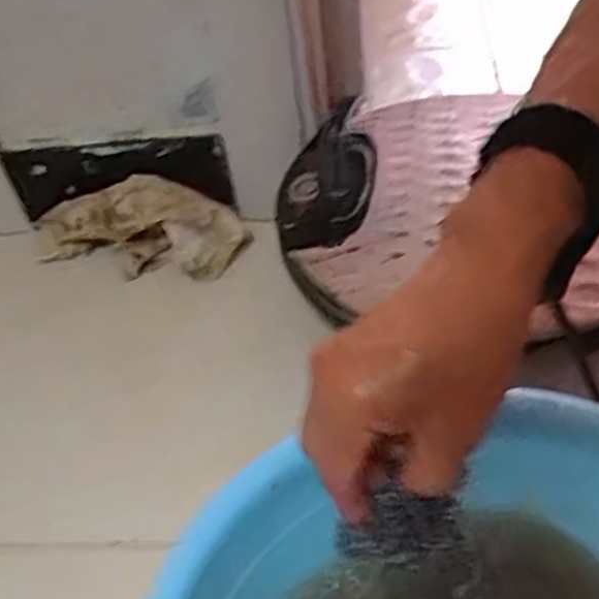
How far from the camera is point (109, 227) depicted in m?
0.688

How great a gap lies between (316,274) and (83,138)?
26.0 cm

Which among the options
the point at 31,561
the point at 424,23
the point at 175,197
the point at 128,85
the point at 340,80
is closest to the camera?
the point at 31,561

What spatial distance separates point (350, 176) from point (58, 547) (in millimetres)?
344

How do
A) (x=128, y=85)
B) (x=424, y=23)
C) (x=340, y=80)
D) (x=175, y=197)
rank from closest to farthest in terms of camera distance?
(x=128, y=85) → (x=175, y=197) → (x=340, y=80) → (x=424, y=23)

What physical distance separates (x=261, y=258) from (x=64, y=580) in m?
0.312

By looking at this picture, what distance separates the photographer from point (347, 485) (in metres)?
0.340

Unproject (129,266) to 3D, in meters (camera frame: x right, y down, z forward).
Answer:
(-0.151, -0.028, 0.687)

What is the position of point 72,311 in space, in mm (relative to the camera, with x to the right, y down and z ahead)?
(-201, 11, 684)

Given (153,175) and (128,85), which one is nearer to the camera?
(128,85)

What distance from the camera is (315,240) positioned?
22.28 inches

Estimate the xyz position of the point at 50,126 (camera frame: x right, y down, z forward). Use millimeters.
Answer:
(-206, -141, 650)

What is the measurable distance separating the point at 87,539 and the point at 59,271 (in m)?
0.272

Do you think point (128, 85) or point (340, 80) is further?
point (340, 80)

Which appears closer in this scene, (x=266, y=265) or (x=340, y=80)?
(x=266, y=265)

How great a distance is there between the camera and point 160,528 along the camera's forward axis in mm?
540

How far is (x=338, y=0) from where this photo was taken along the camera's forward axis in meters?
0.738

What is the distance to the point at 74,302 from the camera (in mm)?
687

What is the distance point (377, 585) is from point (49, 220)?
46.1 centimetres

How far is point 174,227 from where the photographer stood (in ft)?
2.208

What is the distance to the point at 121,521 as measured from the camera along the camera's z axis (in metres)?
0.541

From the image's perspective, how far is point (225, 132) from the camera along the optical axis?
693 mm

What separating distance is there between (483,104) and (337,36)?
184 millimetres
